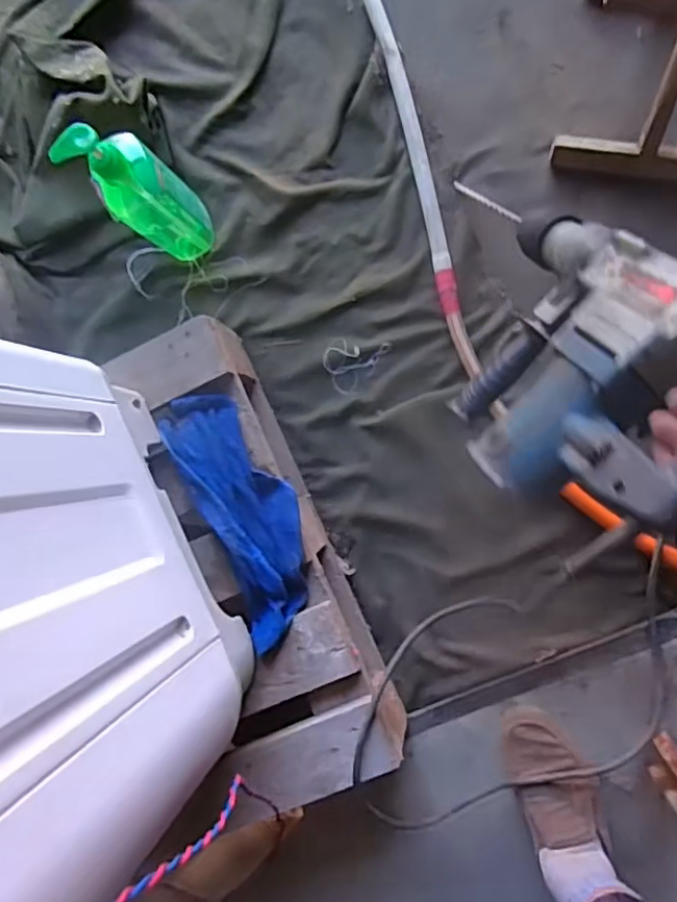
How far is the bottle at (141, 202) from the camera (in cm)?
76.1
